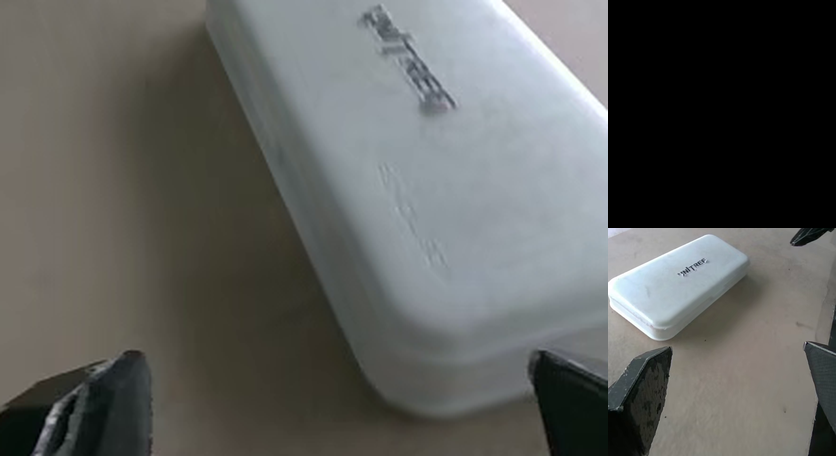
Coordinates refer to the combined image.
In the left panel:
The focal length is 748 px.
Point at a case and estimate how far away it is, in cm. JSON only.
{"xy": [456, 146], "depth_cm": 18.5}
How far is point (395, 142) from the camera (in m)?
0.189
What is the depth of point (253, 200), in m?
0.215
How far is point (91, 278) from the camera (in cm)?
20.0
